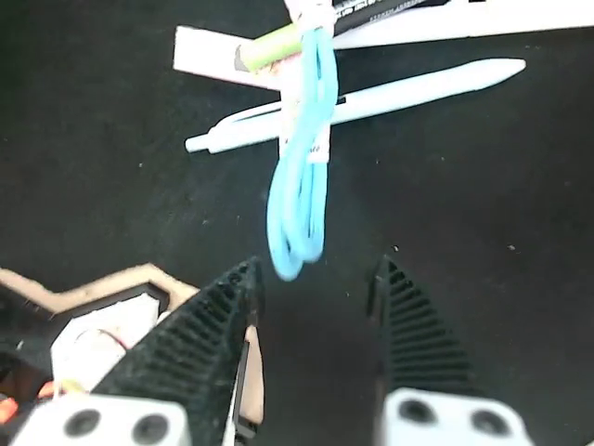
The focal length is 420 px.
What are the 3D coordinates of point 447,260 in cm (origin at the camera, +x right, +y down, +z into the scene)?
(8.2, 2.3, 22.2)

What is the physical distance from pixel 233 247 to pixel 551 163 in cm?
16.0

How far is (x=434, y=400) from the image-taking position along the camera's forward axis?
7.7 centimetres

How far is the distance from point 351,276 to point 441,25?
4.91 inches

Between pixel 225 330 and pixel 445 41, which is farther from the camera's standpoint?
pixel 445 41

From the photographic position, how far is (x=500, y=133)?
7.71 inches

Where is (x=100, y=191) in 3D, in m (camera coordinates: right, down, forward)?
(-0.092, -0.012, 0.204)

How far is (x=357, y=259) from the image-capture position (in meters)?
0.220

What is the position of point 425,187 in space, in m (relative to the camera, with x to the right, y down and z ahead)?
(0.065, -0.015, 0.206)

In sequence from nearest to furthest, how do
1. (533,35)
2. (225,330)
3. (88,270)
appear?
(225,330)
(533,35)
(88,270)

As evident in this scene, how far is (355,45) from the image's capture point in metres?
0.172

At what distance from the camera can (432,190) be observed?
0.207m

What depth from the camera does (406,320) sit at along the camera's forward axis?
102 mm

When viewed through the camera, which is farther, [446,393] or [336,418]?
[336,418]

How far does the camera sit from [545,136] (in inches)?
7.74

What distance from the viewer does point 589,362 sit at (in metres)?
0.250

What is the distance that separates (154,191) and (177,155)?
0.073 ft

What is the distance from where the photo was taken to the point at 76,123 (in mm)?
191

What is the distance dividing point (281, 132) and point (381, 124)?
0.047m

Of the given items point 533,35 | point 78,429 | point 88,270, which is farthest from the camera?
point 88,270

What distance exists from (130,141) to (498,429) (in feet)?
0.587

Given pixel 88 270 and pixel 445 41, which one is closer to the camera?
pixel 445 41

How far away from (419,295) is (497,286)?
0.142 metres
